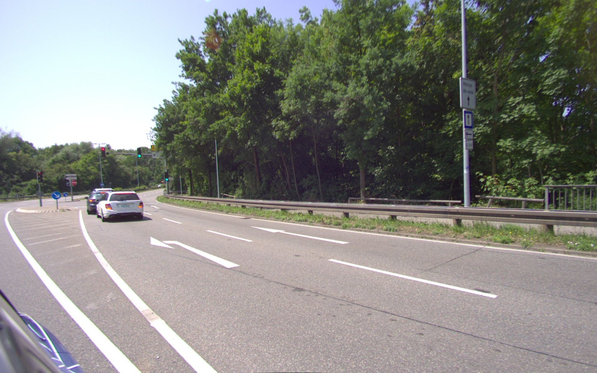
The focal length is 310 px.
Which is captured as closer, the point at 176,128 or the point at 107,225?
the point at 107,225

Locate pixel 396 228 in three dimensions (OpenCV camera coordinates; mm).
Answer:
(3076, 1270, 9311)

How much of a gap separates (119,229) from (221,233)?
4843 millimetres

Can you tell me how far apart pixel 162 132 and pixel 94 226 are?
1894cm

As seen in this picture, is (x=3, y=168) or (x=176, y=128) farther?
(x=3, y=168)

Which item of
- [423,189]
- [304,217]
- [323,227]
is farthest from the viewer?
[423,189]

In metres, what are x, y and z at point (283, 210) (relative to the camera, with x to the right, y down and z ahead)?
(-0.50, 1.16, 14.56)

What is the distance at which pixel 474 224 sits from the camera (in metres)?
9.34

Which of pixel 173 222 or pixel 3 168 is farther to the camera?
pixel 3 168

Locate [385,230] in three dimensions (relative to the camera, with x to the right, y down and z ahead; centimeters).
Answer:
(280, 134, 955)

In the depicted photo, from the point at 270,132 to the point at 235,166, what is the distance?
12.0m

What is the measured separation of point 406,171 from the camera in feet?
51.0

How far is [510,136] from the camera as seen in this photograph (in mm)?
11376

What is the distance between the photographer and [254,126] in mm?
17900

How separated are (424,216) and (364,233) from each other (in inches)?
71.5

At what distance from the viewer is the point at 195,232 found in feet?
35.7

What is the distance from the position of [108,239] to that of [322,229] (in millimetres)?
6739

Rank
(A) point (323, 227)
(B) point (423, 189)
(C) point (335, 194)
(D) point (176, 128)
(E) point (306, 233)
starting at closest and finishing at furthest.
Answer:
1. (E) point (306, 233)
2. (A) point (323, 227)
3. (B) point (423, 189)
4. (C) point (335, 194)
5. (D) point (176, 128)

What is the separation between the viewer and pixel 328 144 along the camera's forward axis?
21812 mm

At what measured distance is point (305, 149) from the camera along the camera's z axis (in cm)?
2104

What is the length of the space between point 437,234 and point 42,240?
38.4 ft

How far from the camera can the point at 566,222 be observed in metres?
6.70

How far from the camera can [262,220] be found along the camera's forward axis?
1462 centimetres
